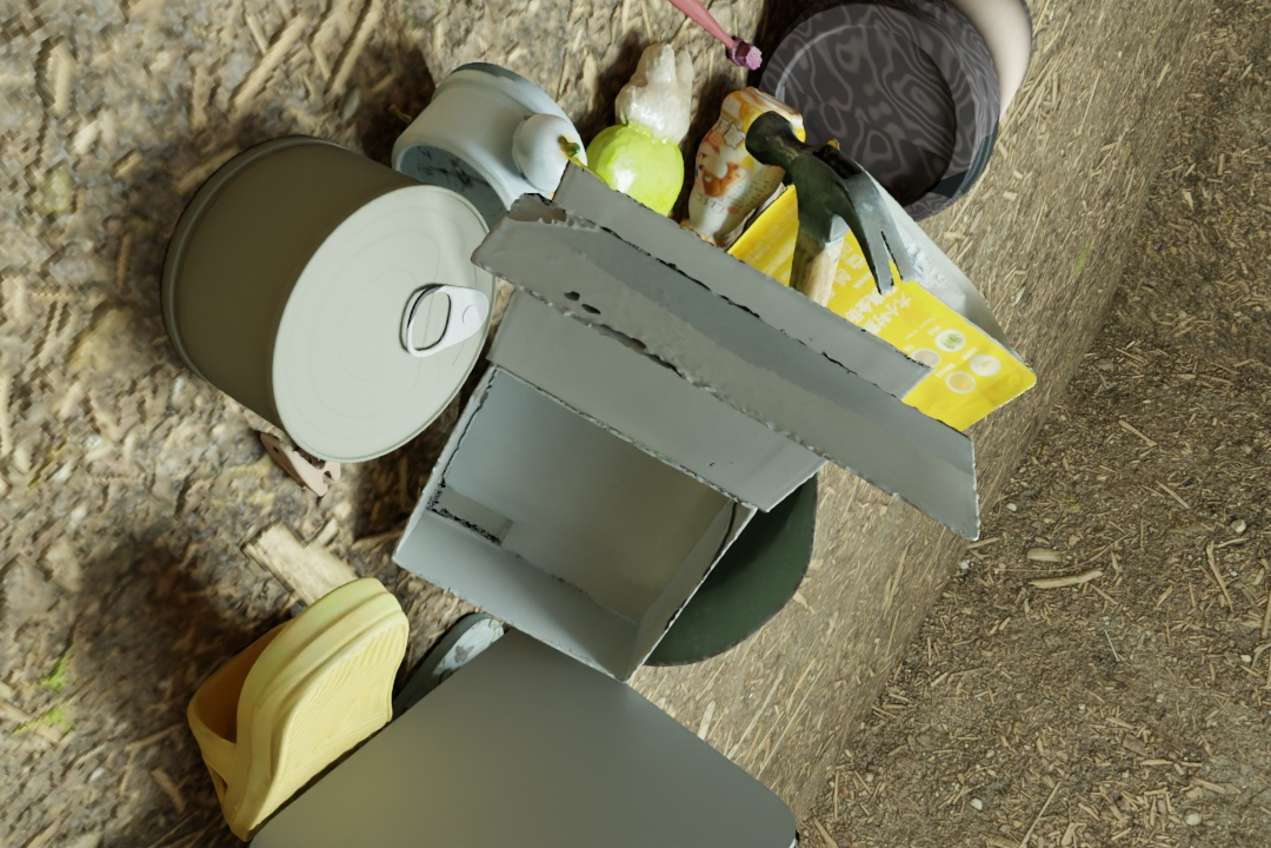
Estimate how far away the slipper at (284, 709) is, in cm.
56.7
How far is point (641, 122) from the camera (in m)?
0.637
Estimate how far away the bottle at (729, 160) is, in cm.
75.6
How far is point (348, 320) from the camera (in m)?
0.443
